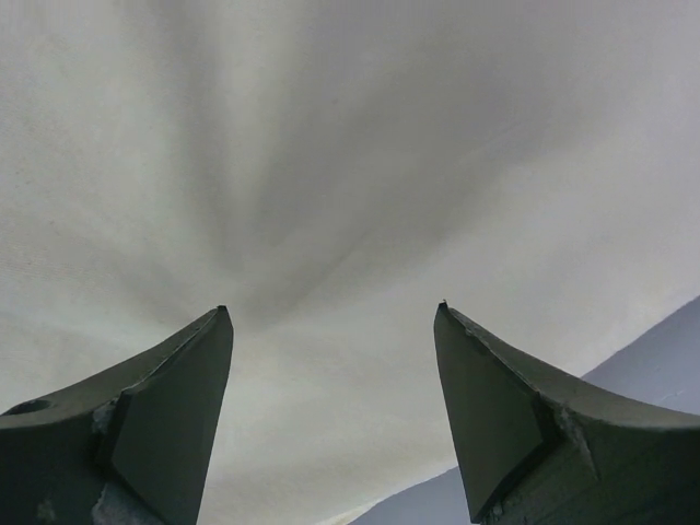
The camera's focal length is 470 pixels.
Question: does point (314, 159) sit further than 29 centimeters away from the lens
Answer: No.

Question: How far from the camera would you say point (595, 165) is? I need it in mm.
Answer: ~190 millimeters.

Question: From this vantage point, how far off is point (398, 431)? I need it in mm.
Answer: ~263 millimeters.

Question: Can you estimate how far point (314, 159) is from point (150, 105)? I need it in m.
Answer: ~0.049 meters.

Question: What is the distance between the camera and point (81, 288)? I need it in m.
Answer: ~0.147 meters.

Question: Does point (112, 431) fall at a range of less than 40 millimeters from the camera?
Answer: No.

